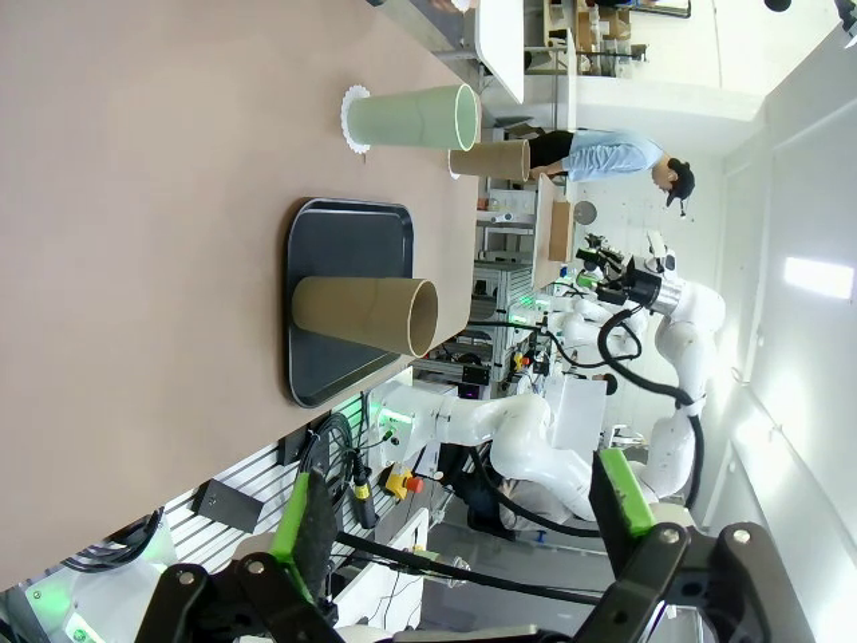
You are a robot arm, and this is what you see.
### Teleop here, how wide is the tan cup seen at (388, 314) so I can set the jaws, in cm?
7.2 cm

### Along whichever side is longest, how long is the tan cup seen at (388, 314), in cm?
Looks like 16.8 cm.

### The green cup seen at (438, 117) and the tan cup seen at (388, 314): distance, in cm?
Around 25.2 cm, point to point.

### How far does the camera sit from the tan cup seen at (388, 314), in cm?
About 49.8 cm from the camera.

